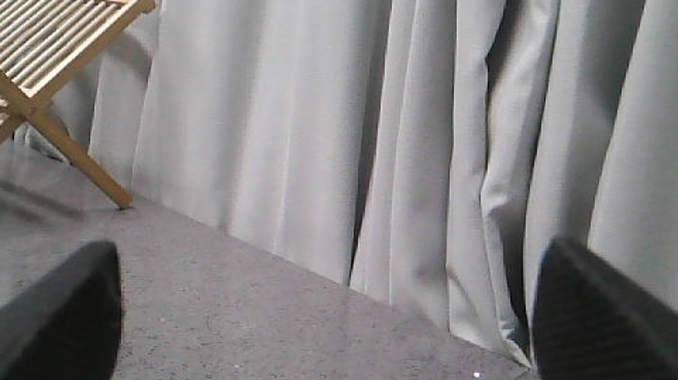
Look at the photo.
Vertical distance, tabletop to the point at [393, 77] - 22.3 cm
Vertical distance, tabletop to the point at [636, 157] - 19.9 cm
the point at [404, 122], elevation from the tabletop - 18.4 cm
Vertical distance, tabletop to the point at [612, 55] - 27.2 cm
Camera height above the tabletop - 28.0 cm
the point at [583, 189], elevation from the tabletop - 16.3 cm
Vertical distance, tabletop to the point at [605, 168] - 18.5 cm
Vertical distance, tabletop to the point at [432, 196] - 11.8 cm
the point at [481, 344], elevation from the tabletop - 0.0 cm
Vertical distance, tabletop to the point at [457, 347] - 0.0 cm
